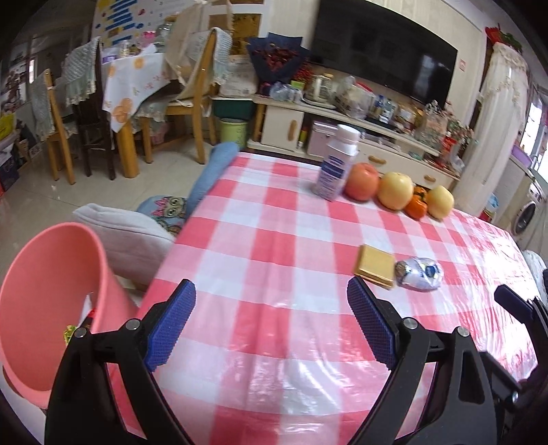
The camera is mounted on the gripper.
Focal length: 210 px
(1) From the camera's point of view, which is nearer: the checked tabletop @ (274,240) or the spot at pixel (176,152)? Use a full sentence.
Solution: Of the checked tabletop @ (274,240) and the spot at pixel (176,152), the one in front from the camera's view is the checked tabletop @ (274,240).
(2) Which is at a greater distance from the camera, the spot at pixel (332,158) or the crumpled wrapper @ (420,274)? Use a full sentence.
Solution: Of the spot at pixel (332,158) and the crumpled wrapper @ (420,274), the one sitting further away is the spot at pixel (332,158).
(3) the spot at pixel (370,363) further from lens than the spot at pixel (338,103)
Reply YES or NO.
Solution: NO
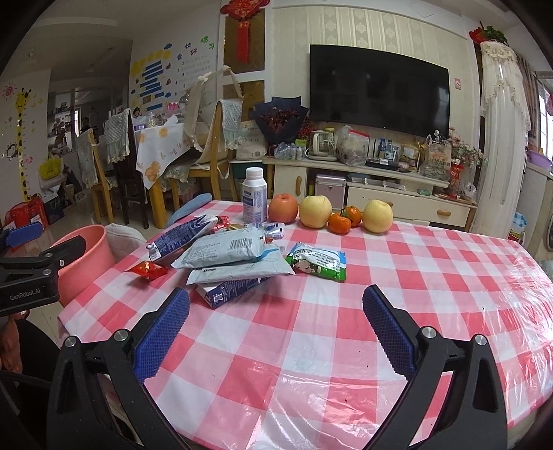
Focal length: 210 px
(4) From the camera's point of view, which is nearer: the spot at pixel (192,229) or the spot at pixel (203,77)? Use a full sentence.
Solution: Of the spot at pixel (192,229) and the spot at pixel (203,77), the one in front from the camera's view is the spot at pixel (192,229).
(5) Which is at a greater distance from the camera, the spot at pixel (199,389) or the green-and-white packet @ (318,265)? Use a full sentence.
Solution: Of the spot at pixel (199,389) and the green-and-white packet @ (318,265), the one sitting further away is the green-and-white packet @ (318,265).
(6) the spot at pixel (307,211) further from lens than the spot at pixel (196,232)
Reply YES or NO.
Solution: YES
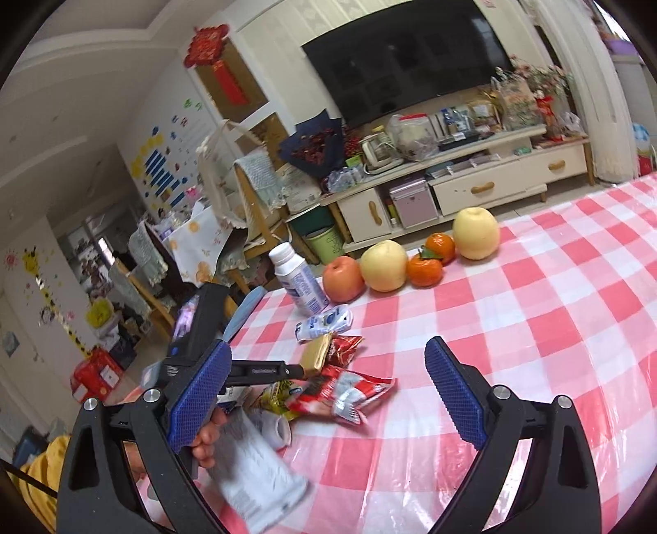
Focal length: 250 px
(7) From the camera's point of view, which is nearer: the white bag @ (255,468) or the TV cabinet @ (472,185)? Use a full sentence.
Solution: Of the white bag @ (255,468) and the TV cabinet @ (472,185), the one in front from the camera's view is the white bag.
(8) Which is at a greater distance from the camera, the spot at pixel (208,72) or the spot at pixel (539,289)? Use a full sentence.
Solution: Of the spot at pixel (208,72) and the spot at pixel (539,289), the one sitting further away is the spot at pixel (208,72).
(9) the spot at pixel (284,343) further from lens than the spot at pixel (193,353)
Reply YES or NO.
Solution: YES
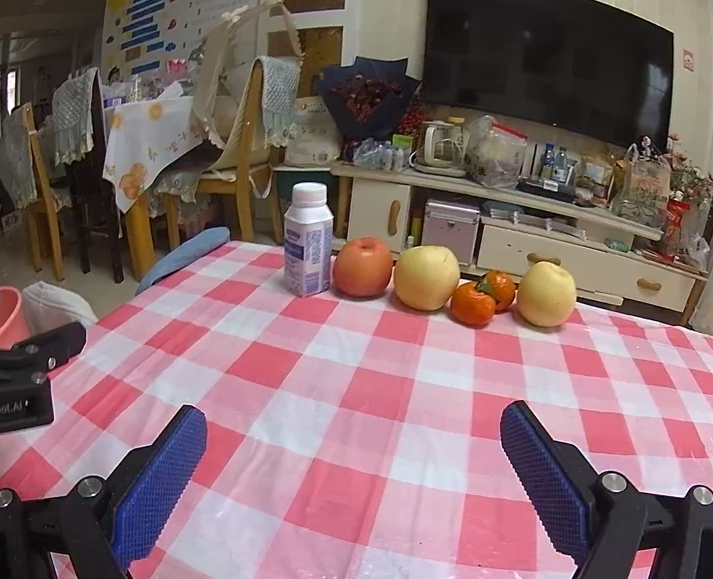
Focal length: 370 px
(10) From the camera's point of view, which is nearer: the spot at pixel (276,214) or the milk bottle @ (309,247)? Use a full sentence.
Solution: Of the spot at pixel (276,214) and the milk bottle @ (309,247), the one in front from the camera's view is the milk bottle @ (309,247).
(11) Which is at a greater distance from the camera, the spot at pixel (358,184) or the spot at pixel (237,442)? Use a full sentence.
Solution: Of the spot at pixel (358,184) and the spot at pixel (237,442), the one sitting further away is the spot at pixel (358,184).
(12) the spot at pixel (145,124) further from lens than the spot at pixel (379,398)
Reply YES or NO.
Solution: YES
